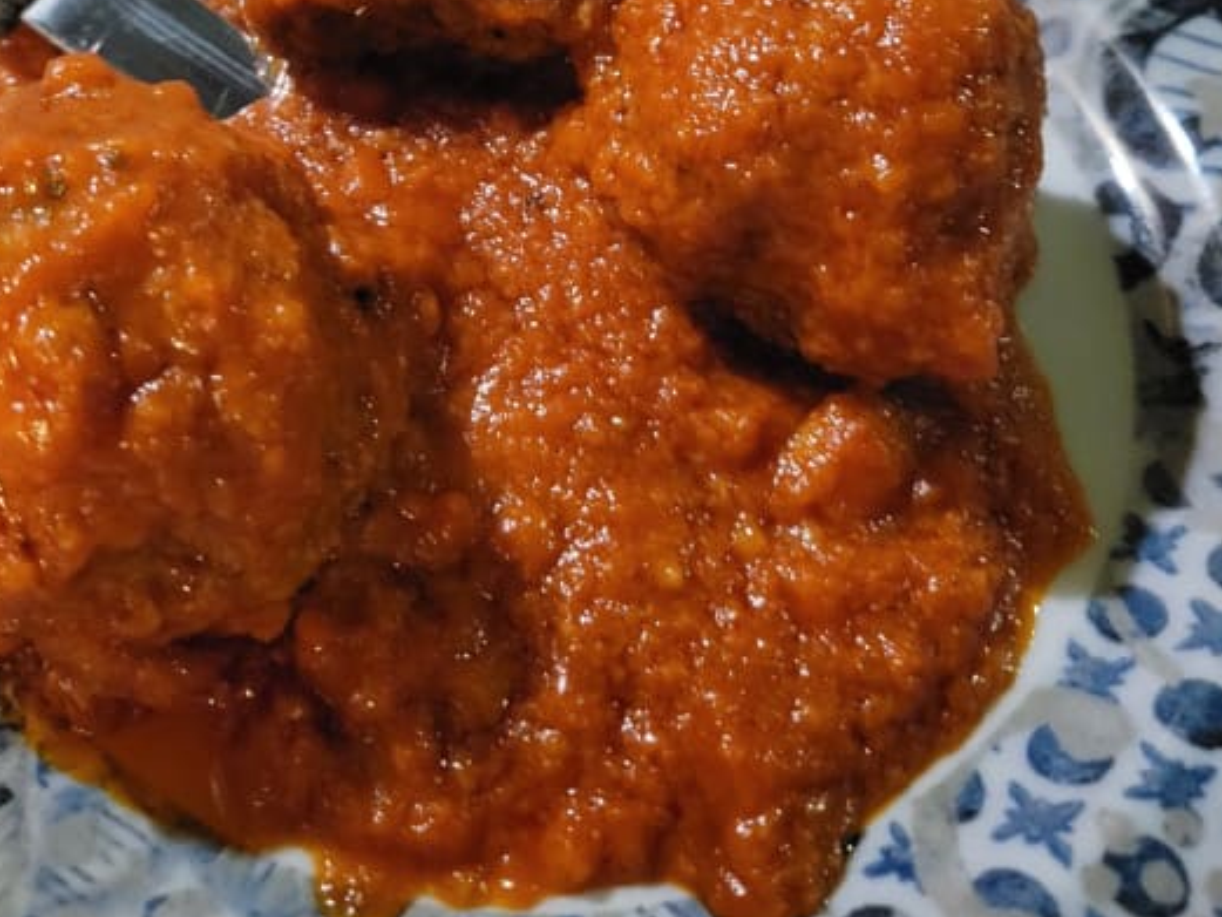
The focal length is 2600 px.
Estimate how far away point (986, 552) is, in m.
0.273
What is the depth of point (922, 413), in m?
0.282
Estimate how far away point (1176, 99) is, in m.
0.305
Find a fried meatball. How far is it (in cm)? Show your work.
Pixel: (113, 385)
Opposite edges: (85, 57), (137, 700)
Apparent span = √((137 - 85)² + (700 - 57)²) = 645 px
Actual span ≈ 6.2 cm
Distance = focal length × actual span / apparent span = 2600 × 6.2 / 645 = 25.0 cm
